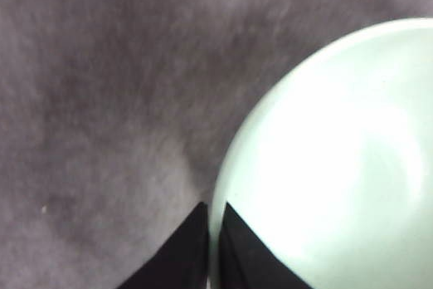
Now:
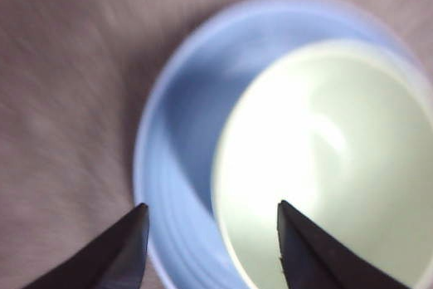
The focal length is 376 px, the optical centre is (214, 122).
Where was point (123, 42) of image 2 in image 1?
out of view
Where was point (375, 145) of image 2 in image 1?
out of view
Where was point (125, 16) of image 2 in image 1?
out of view
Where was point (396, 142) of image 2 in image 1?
out of view
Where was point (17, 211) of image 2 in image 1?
out of view
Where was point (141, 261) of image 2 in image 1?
on the gripper
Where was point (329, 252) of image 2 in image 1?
on the gripper
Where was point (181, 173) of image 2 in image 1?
out of view
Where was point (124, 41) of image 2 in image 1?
out of view
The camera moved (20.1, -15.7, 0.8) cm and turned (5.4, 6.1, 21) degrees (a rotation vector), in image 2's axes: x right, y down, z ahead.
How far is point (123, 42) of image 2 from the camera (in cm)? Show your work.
In image 1: out of view, so can't triangulate
Depth ≈ 22.7 cm
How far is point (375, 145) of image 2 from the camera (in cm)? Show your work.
In image 1: out of view, so can't triangulate
Depth ≈ 23.6 cm
